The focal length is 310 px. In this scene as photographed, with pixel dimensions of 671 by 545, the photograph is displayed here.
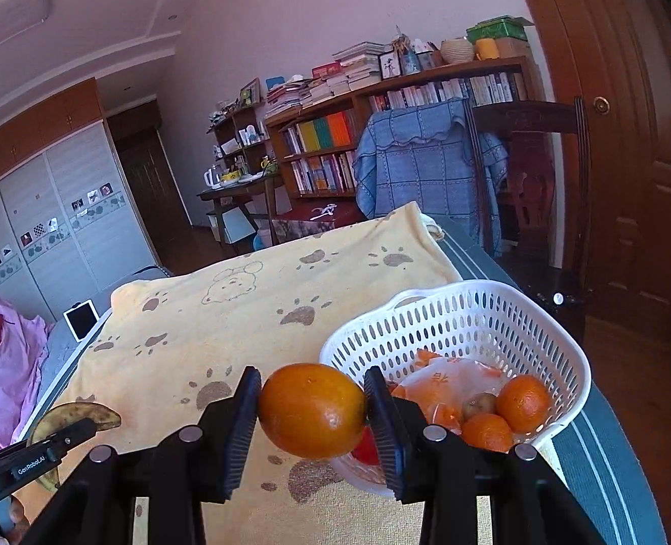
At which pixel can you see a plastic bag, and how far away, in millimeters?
(449, 378), 194 millimeters

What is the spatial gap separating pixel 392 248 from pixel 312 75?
59.60 inches

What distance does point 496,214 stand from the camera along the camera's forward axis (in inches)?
38.55

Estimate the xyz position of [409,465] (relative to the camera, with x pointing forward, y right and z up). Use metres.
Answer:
(0.066, 0.019, -0.048)

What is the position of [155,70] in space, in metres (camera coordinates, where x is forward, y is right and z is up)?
(3.090, -2.361, 2.866)

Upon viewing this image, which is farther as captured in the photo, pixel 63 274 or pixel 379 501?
pixel 63 274

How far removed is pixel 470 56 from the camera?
0.854 metres

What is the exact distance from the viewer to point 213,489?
0.055m

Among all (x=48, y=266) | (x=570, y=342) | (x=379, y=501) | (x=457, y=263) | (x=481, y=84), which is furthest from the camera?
(x=48, y=266)

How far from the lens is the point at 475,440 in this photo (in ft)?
0.514

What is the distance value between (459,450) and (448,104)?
42.89 inches

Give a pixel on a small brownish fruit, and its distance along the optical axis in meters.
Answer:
[479,405], 0.187 meters

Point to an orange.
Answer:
(313, 409)

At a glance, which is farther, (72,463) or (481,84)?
(481,84)

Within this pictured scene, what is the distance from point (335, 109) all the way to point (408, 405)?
1713 mm

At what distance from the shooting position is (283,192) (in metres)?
2.173

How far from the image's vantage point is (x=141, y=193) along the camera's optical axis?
4502 millimetres

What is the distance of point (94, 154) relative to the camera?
2568mm

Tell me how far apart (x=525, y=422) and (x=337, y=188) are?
1.758 metres

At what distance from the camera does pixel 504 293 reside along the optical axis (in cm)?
22.8
